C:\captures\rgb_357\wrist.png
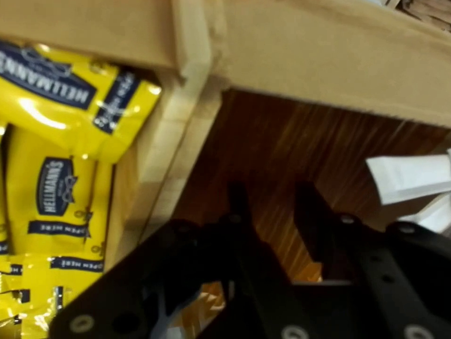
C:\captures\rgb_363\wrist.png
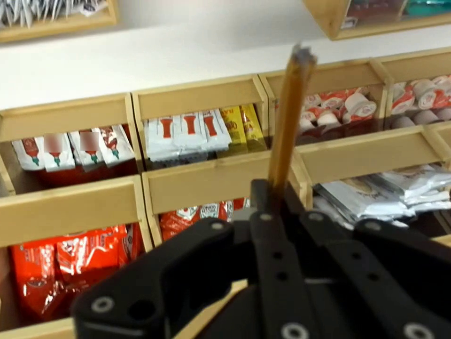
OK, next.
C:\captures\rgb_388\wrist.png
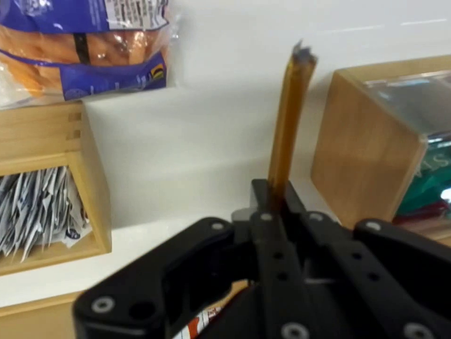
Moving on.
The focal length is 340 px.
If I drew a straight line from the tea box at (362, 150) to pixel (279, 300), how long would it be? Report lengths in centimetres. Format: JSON {"result_cm": 19.3}
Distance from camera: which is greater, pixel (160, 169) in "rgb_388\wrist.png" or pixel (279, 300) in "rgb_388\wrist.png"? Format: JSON {"result": "pixel (160, 169) in \"rgb_388\\wrist.png\""}
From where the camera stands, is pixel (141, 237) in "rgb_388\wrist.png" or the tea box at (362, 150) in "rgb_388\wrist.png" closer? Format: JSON {"result": "tea box at (362, 150) in \"rgb_388\\wrist.png\""}
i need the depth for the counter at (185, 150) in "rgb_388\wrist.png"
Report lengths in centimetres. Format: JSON {"result_cm": 27.3}
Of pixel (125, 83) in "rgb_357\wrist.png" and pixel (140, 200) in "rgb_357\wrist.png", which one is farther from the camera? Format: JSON {"result": "pixel (140, 200) in \"rgb_357\\wrist.png\""}
